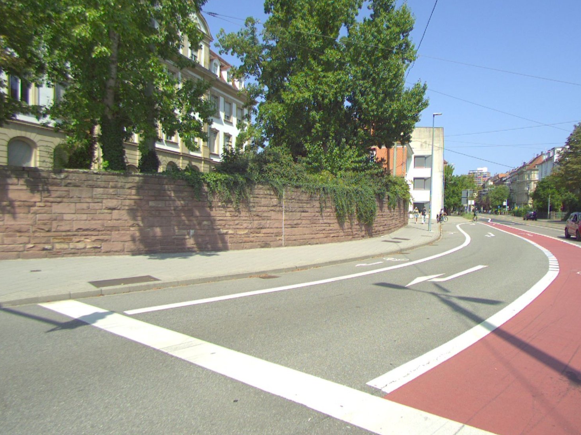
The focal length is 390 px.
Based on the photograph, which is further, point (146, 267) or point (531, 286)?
point (146, 267)

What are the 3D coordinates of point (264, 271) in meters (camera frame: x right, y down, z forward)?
(-0.65, 1.31, 10.01)

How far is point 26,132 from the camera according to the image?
25719 millimetres

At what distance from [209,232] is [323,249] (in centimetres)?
418

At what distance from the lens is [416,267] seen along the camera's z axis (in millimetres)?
10994

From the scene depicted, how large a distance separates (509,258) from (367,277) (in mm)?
6721

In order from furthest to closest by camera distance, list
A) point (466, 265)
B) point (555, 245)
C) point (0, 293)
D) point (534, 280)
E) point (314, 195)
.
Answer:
1. point (555, 245)
2. point (314, 195)
3. point (466, 265)
4. point (534, 280)
5. point (0, 293)

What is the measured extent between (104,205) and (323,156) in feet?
53.3

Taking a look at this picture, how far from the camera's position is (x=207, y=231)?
511 inches

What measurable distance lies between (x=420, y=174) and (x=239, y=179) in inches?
2029

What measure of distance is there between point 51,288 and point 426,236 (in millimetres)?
19444

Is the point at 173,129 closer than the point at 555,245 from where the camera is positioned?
Yes

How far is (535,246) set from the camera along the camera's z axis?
1748cm

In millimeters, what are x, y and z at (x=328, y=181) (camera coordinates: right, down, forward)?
(1792, -1597, 18272)

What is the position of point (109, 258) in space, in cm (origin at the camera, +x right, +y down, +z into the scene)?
(-487, 106, 1073)

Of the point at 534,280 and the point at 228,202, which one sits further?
the point at 228,202

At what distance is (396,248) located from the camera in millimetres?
15884

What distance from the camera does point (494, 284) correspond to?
839 cm

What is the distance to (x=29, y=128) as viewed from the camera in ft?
85.1

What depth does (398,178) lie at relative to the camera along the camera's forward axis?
3229 cm

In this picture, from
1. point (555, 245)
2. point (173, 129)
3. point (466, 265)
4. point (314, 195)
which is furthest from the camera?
point (555, 245)

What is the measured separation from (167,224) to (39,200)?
11.0 feet

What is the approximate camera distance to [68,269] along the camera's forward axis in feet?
29.7
